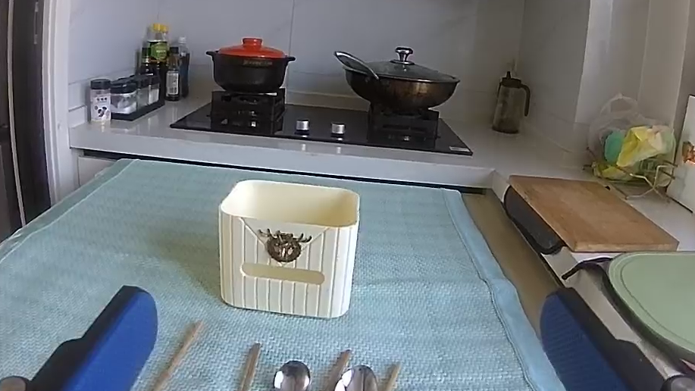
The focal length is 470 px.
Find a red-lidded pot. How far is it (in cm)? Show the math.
Location: (246, 66)
Edges: (213, 65), (286, 65)
Size in pixels = 286 - 213 = 73 px
Actual size ≈ 20.5 cm
Distance from the camera = focal length * actual size / size in pixels = 470 * 20.5 / 73 = 132.0 cm
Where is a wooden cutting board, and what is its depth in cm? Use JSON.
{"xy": [591, 220], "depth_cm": 70.0}
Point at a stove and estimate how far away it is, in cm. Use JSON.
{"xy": [267, 114], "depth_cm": 125.2}
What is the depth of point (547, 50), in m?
1.279
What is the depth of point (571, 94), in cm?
111.1
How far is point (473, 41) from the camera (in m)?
1.521
